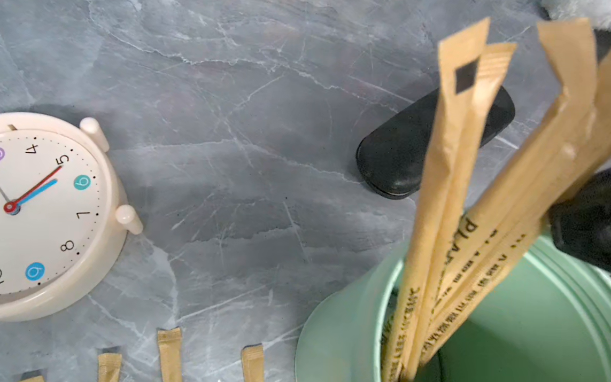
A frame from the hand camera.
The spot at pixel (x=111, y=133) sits 28.6 centimeters from the camera.
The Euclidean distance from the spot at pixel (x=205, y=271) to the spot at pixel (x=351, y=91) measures 20.1 centimeters.
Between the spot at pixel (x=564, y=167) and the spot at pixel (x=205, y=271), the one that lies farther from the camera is the spot at pixel (x=205, y=271).
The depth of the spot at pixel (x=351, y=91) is 34.0 centimeters.
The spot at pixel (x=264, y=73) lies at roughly 33.2 centimeters from the camera.
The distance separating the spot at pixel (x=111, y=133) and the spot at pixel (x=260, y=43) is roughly 15.4 centimeters.
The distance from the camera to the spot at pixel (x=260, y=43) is 34.6 centimeters.
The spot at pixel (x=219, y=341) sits 24.0 centimeters from the camera.
